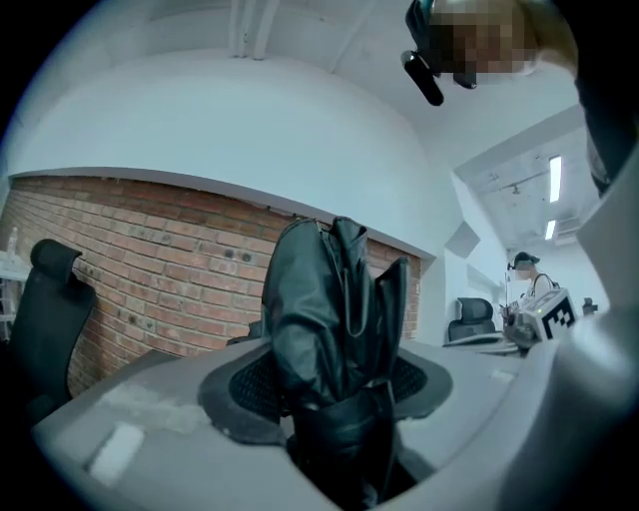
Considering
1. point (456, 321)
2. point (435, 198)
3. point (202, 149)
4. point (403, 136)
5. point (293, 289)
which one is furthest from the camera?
point (403, 136)

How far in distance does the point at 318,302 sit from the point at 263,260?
0.538 meters

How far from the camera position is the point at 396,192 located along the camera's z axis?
756 mm

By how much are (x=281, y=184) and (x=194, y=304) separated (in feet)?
1.811

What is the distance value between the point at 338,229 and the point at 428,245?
0.943m

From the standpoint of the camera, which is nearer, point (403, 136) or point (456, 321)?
point (456, 321)

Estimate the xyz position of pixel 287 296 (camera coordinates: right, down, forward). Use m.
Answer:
(-0.021, 0.023, 0.087)

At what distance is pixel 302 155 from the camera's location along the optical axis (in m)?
0.563

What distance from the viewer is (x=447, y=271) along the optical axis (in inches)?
29.82

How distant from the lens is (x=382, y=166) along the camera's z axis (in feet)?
2.466

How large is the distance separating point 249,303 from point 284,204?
403 mm

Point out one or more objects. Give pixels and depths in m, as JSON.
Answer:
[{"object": "umbrella", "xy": [333, 329], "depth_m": 0.083}]

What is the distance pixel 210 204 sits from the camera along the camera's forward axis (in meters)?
0.512

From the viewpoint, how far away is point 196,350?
41.0 cm

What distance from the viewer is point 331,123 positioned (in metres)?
0.672

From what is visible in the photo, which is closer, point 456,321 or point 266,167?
point 266,167

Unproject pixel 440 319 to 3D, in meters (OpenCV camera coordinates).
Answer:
(0.690, 0.356, 0.708)

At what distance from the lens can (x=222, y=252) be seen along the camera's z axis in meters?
0.513
